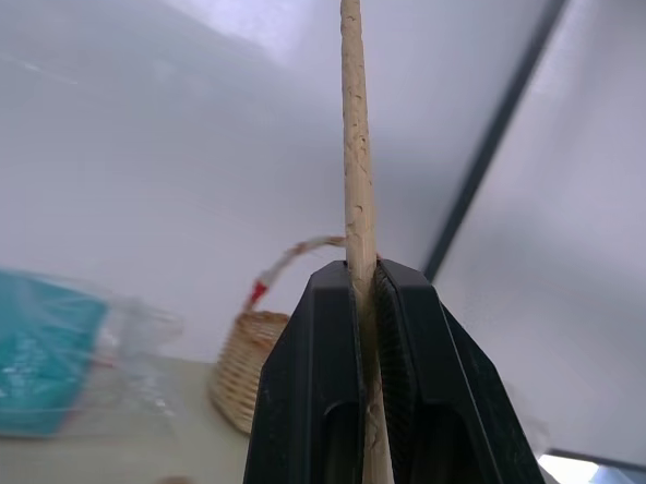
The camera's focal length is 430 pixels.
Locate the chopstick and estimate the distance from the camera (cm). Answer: 353,144, 10.5 cm
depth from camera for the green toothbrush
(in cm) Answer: I can't see the green toothbrush here.
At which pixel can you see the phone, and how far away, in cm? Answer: I don't see any phone in this image.
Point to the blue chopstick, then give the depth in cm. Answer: I don't see the blue chopstick anywhere in the frame.
